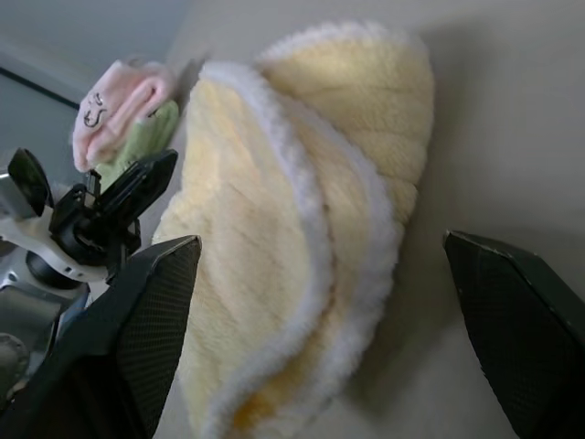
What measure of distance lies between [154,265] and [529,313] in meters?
0.071

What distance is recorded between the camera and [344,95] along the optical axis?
108 mm

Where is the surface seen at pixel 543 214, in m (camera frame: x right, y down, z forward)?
(0.060, -0.001, 0.083)

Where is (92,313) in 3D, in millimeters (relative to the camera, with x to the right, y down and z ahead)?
(-33, 16, 61)

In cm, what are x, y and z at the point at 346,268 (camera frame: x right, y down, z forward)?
(1.5, 1.2, 9.1)

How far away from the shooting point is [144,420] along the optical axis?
0.064m

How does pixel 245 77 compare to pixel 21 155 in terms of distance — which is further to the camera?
pixel 21 155

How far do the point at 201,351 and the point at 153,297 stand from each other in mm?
61

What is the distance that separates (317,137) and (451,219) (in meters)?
0.042

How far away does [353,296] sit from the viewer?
90 millimetres

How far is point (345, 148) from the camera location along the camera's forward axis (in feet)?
0.328

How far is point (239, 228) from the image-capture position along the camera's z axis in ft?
0.406

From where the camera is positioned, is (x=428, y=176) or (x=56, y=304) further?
(x=56, y=304)

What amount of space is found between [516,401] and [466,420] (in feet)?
0.047

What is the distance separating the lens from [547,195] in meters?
0.083

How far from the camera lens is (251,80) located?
0.106 metres

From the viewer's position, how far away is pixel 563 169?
0.082 meters

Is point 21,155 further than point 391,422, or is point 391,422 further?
point 21,155

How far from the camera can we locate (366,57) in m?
0.105

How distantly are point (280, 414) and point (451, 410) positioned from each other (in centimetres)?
4.3

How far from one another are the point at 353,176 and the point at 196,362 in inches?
3.19
